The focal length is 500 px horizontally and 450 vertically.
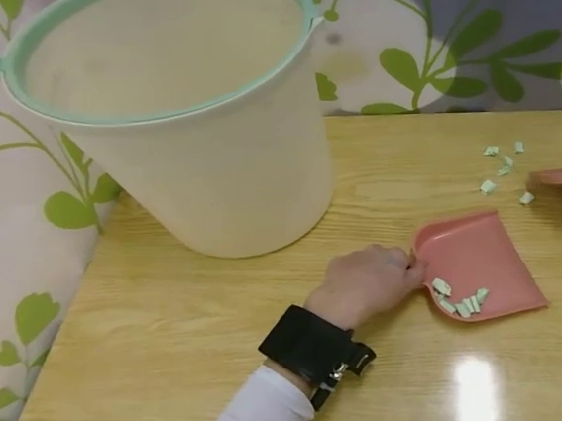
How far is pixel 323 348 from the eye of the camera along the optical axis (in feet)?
1.419

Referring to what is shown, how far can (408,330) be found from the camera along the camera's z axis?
0.530 metres

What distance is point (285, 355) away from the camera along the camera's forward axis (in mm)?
429

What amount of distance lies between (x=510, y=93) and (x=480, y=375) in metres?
0.417

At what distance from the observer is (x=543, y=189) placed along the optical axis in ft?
1.927

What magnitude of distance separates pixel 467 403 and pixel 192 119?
37.9 centimetres

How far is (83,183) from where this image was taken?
2.209 feet

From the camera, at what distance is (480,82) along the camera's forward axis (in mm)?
635

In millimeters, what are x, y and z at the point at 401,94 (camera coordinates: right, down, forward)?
(167, -184, 684)

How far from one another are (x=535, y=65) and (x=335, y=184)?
319mm

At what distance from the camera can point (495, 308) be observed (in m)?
0.512

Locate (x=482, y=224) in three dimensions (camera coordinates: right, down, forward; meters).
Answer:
(0.241, 0.021, 0.572)

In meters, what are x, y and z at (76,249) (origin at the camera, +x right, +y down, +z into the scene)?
(-0.227, 0.047, 0.664)

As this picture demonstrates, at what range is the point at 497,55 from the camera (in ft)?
1.937

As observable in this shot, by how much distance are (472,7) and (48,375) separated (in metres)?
0.650

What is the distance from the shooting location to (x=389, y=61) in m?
0.635

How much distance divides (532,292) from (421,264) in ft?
0.425
